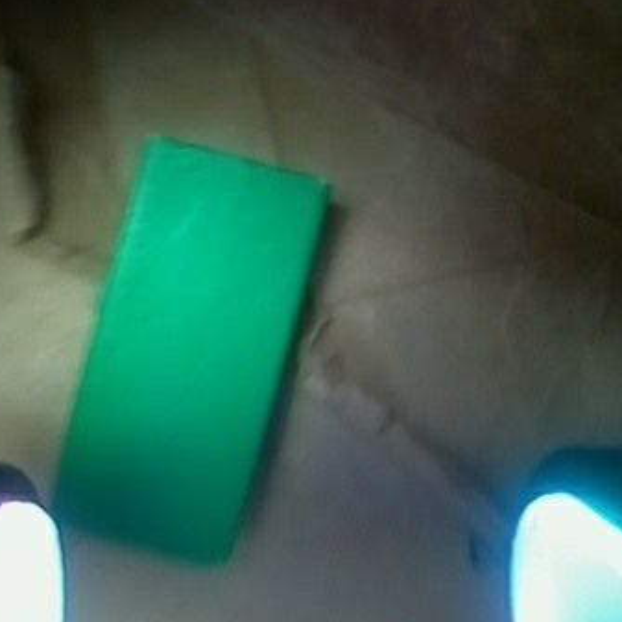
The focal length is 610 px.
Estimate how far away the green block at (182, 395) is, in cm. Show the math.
Real size ≈ 6.3 cm
Endpoints: (140, 548), (248, 160)
Size in the image = sqrt((248 - 140)^2 + (548 - 160)^2) = 403 px
Distance from the camera = focal length * real size / size in the image = 610 * 6.3 / 403 = 9.5 cm
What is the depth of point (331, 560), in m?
0.103
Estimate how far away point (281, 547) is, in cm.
10.3
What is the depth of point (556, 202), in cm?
10.9
